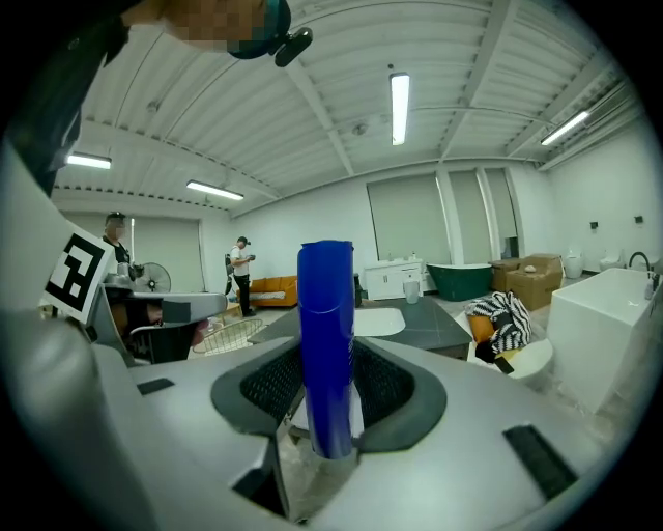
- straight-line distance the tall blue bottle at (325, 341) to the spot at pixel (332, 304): 0.023 m
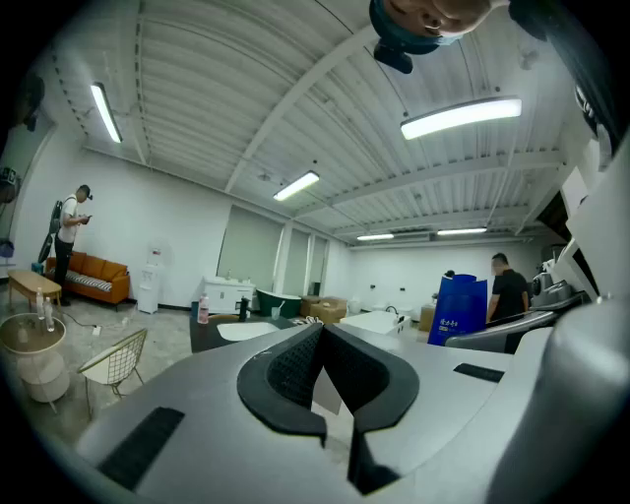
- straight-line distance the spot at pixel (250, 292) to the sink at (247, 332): 2.283 m
